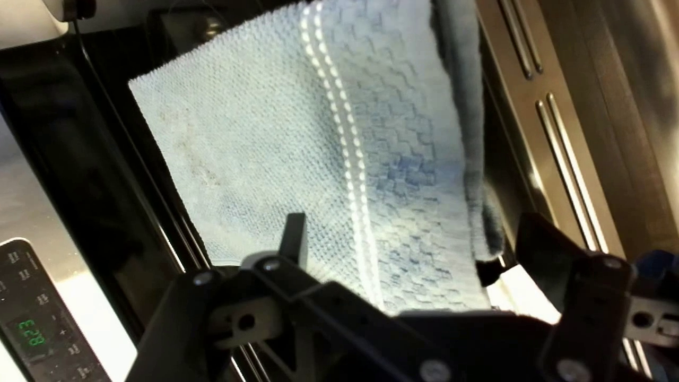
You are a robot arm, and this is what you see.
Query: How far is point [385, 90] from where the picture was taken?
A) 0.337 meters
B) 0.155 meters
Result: B)
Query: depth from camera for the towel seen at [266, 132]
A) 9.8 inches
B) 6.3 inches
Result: A)
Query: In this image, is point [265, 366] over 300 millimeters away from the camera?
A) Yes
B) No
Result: A)
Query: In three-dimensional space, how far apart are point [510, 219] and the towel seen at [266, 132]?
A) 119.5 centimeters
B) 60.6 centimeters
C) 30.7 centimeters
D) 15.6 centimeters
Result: D)
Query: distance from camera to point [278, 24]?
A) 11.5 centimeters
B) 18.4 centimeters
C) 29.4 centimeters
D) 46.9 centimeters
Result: B)
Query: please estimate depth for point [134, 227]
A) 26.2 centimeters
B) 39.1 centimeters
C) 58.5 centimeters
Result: C)
